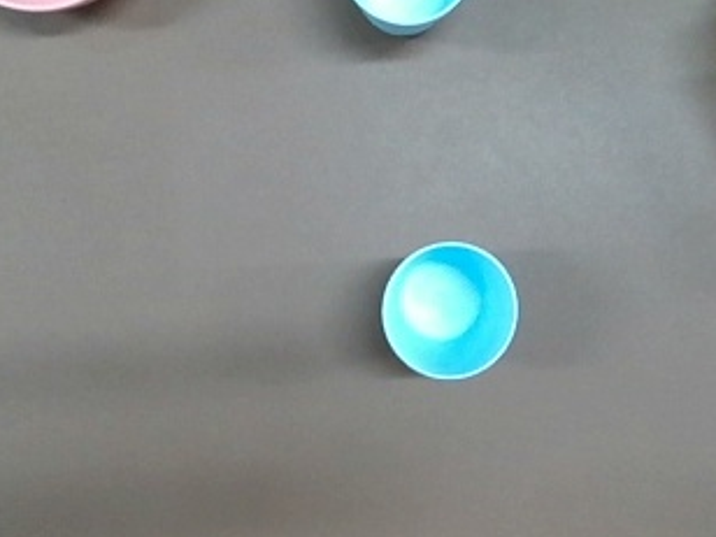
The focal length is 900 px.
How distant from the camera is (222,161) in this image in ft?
1.964

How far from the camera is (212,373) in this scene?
0.603m

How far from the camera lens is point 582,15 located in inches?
23.36

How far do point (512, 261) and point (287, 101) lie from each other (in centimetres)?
18.1

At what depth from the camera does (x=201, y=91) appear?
23.51 inches

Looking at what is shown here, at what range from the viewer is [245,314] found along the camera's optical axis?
1.975 ft

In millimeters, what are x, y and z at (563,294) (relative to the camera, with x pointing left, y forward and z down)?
(-137, 602, 18)

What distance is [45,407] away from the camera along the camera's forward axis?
0.605 metres

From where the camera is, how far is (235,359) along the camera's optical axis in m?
0.603

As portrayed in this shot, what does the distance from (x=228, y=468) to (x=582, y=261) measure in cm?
27.6

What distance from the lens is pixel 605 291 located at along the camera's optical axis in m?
0.602

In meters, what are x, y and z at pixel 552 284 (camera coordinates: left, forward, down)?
(-0.129, 0.602, 0.012)

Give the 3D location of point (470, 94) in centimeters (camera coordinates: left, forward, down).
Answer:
(-7.3, 59.7, -11.1)

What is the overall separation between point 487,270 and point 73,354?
0.921 ft

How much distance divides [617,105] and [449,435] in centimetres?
24.2

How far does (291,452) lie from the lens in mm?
606

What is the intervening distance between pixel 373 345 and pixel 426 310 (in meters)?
0.048

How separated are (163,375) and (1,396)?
4.45 inches
